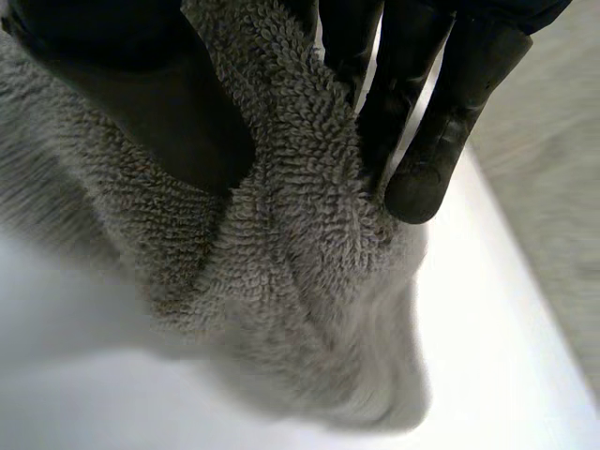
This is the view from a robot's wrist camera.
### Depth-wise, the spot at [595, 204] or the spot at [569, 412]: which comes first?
The spot at [569, 412] is the nearer one.

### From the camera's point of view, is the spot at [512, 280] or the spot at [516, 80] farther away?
The spot at [516, 80], by depth.

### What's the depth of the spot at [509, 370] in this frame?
392 mm, roughly.

